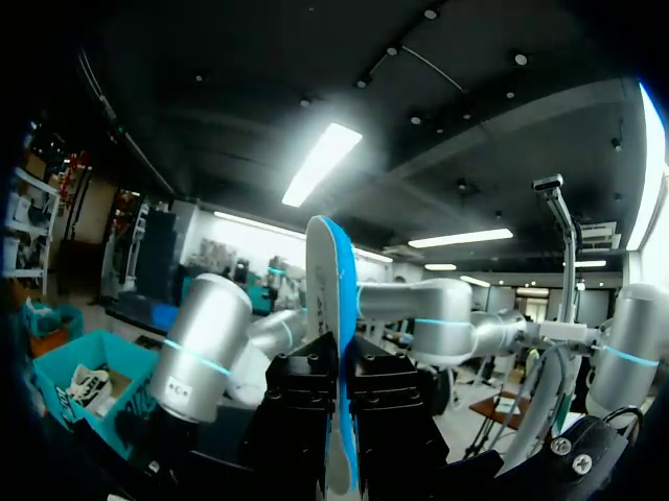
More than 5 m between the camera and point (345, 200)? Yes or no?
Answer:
no
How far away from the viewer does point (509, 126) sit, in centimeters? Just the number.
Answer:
117.9
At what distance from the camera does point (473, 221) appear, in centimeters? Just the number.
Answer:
343.6
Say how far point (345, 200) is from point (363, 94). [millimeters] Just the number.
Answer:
2100
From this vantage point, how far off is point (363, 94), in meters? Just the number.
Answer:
1.739
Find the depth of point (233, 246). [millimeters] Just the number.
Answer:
4286
